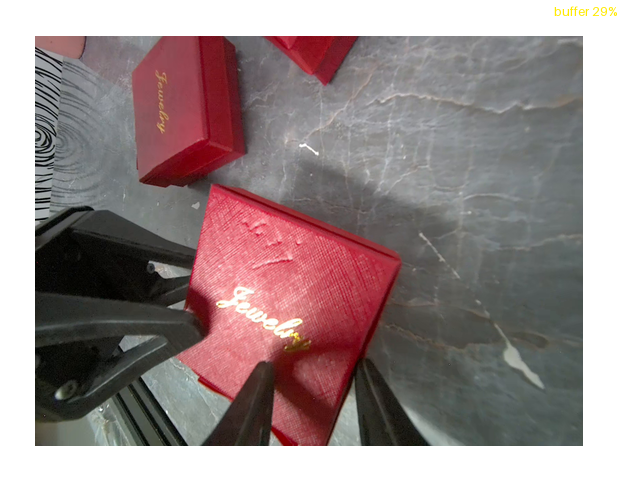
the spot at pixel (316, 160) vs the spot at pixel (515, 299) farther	The spot at pixel (316, 160)
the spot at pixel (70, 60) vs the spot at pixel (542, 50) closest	The spot at pixel (542, 50)
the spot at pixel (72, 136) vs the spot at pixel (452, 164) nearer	The spot at pixel (452, 164)
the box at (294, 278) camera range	91 millimeters
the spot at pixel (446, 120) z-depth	99 millimeters
